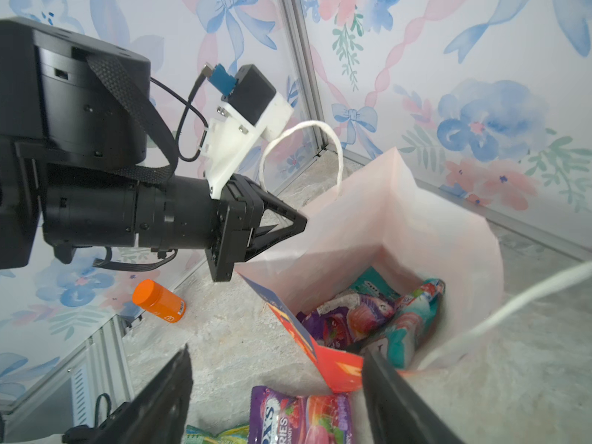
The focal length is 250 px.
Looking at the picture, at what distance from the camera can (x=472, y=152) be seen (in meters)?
0.476

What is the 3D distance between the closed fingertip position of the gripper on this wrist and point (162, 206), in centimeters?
13.4

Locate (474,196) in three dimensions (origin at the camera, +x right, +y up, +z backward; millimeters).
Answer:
(354, 48, -526)

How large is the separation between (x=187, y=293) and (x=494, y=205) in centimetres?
67.1

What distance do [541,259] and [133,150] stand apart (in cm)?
57.6

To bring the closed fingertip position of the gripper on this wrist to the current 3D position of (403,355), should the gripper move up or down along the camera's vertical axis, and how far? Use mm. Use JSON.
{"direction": "down", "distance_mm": 79}

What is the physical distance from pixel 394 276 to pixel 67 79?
460 millimetres

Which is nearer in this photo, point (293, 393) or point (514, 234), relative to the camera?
point (293, 393)

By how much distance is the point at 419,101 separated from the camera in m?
0.487

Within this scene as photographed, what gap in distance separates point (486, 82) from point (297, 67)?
401mm

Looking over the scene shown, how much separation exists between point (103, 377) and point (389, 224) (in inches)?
25.48

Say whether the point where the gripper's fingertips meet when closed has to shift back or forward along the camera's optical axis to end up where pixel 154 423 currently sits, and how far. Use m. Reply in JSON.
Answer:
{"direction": "back", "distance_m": 0.035}

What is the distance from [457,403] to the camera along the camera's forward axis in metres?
0.354

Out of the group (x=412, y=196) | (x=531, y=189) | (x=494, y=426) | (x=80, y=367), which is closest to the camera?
(x=412, y=196)

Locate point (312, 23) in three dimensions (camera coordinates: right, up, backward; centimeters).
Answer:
(3.3, 40.8, -54.9)

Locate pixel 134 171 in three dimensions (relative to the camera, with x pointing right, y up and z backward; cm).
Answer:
(-10.9, 3.2, -15.9)

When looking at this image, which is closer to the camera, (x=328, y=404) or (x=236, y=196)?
(x=236, y=196)

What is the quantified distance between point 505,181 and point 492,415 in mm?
344

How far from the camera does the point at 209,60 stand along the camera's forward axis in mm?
491

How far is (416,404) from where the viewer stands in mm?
68

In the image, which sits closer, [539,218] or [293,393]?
[293,393]

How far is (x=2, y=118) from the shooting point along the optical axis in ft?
0.368

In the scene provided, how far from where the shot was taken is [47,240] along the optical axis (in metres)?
0.147

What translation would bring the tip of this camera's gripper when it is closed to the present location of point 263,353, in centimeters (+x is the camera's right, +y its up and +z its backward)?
(-5.3, -17.6, -36.1)

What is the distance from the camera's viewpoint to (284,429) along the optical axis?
34.4 cm

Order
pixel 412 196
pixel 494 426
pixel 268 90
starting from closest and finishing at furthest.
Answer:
pixel 268 90, pixel 412 196, pixel 494 426

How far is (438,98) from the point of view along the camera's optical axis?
0.458 m
